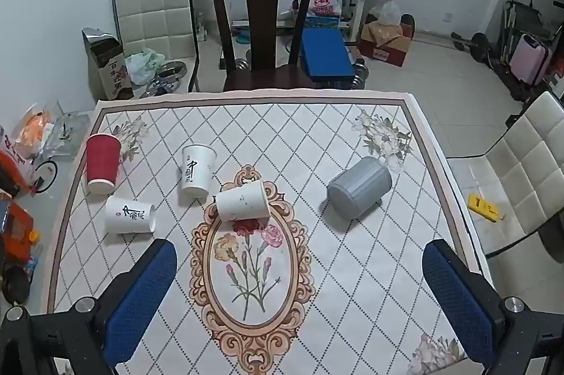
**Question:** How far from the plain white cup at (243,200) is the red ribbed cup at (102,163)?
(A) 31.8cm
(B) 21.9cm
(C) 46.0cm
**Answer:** A

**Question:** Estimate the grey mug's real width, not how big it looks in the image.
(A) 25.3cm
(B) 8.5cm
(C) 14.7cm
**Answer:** B

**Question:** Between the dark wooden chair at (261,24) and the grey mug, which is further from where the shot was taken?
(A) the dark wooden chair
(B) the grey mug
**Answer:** A

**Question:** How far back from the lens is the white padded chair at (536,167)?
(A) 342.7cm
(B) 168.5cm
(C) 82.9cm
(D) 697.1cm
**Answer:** C

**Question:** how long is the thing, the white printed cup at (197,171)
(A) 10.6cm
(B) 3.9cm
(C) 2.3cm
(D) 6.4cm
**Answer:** A

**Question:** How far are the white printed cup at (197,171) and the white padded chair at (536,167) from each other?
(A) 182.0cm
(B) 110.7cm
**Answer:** B

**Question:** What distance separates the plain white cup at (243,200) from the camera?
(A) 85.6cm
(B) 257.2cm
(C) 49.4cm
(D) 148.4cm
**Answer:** C

